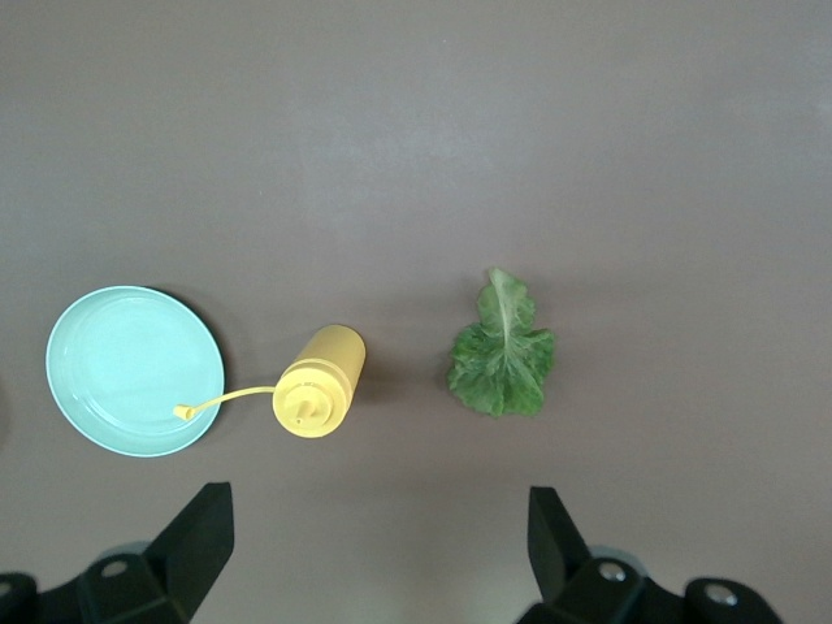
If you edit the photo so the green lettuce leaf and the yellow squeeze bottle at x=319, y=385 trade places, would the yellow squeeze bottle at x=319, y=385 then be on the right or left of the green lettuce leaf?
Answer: Right
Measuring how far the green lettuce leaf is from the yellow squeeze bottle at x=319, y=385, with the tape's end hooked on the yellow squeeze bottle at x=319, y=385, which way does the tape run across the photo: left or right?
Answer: Right
